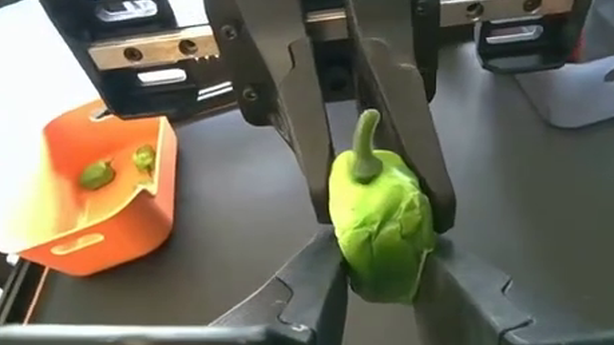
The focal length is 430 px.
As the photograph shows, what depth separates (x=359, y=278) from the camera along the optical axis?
0.289ft

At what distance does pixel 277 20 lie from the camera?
0.122m

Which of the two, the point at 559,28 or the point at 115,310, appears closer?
the point at 559,28

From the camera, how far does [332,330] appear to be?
0.070 metres

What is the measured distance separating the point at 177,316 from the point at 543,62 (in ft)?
1.160

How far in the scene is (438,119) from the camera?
17.23 inches

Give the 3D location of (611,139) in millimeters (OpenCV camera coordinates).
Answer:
(267, -29, 355)

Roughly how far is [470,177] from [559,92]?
0.104 meters

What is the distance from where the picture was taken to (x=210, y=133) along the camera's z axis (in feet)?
1.794

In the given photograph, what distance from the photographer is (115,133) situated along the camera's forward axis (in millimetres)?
554

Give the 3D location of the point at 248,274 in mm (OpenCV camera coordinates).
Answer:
(-52, 91, 394)

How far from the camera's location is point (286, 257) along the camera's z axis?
15.42 inches

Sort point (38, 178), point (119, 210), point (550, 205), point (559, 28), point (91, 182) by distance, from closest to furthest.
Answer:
point (559, 28), point (550, 205), point (119, 210), point (38, 178), point (91, 182)

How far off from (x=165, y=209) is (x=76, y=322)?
130mm

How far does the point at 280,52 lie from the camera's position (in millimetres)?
120

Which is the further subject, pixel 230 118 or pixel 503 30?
pixel 230 118

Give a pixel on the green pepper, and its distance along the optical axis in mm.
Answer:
(379,217), 82 mm
